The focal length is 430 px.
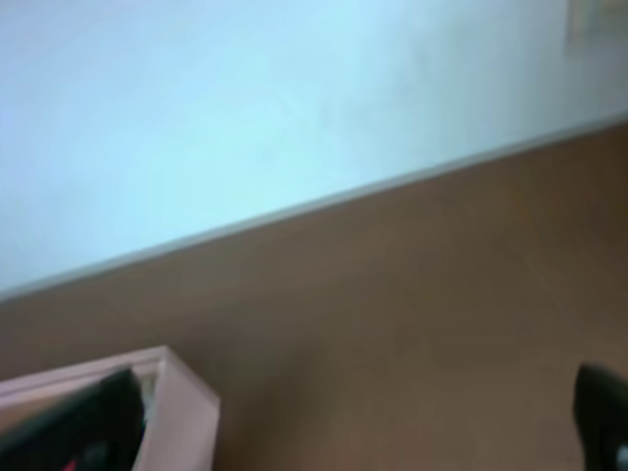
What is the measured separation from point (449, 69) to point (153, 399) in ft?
1.620

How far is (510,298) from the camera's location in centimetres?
43.0

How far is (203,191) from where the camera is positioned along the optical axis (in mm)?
625

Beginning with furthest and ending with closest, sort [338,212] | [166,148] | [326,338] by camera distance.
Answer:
[338,212], [166,148], [326,338]

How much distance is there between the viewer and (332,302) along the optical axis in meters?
0.500

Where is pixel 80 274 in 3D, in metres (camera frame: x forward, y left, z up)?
(0.704, 0.370, -0.062)

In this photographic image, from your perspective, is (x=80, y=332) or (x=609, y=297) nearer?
(x=609, y=297)

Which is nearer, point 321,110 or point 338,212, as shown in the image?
point 321,110

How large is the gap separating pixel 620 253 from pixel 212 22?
0.516 metres

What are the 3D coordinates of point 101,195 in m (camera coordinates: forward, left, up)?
(0.619, 0.297, 0.056)

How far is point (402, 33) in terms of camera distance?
0.502m

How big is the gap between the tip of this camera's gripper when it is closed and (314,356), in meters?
0.370

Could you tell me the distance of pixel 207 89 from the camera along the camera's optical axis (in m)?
0.531

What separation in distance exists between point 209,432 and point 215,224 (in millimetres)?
328

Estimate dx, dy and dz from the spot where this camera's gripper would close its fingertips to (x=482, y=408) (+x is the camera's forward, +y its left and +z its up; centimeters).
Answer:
(26.4, -13.9, -11.7)

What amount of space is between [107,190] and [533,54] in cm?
60.2

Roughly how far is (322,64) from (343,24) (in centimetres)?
5.2

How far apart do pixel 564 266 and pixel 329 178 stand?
0.331 m

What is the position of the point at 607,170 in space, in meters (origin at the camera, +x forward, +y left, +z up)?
(0.524, -0.385, 0.085)

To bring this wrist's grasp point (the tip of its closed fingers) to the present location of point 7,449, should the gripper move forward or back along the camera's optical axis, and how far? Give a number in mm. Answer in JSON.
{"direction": "back", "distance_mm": 31}

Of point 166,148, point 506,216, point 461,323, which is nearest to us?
point 461,323

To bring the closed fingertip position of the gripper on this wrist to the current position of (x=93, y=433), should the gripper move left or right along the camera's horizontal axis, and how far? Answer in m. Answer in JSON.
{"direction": "left", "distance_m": 0.047}

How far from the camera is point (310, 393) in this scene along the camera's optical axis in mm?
421

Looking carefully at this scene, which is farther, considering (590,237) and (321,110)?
(321,110)

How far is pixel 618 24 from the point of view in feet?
1.664

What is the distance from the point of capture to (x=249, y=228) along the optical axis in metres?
0.663

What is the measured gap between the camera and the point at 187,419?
1.251ft
